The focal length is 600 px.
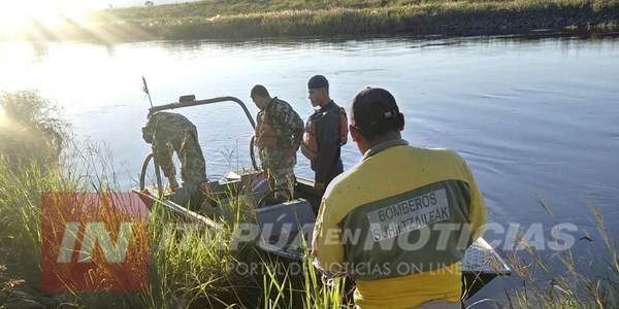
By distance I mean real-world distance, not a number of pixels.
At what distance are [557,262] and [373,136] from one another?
4.99 metres

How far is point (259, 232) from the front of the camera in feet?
18.2

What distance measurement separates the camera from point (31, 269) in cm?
492

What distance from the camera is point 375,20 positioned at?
4050cm

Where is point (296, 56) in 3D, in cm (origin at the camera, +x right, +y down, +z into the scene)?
(-62, -472, 2892)

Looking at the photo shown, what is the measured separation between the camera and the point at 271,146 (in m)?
7.12

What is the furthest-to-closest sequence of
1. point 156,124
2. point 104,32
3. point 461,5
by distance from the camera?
1. point 104,32
2. point 461,5
3. point 156,124

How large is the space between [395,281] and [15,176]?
486 centimetres

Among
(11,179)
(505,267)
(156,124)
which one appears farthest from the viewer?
(156,124)

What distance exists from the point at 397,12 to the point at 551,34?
42.1 feet

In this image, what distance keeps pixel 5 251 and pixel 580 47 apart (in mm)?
23862

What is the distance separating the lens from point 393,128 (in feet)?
9.09

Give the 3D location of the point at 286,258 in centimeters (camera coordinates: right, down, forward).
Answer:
(-20, 90, 525)

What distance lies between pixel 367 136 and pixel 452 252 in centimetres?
68

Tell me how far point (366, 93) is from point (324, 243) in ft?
2.38

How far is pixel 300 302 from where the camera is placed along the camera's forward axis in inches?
202

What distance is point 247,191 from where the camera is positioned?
5.51 metres

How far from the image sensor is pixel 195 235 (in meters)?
5.37

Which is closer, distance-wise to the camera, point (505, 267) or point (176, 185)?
point (505, 267)

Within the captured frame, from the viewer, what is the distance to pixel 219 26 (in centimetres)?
4731

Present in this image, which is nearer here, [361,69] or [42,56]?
[361,69]

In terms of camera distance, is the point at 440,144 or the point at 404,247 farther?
the point at 440,144

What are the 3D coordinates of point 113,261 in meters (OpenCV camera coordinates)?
(-1.38, 0.75, 4.25)
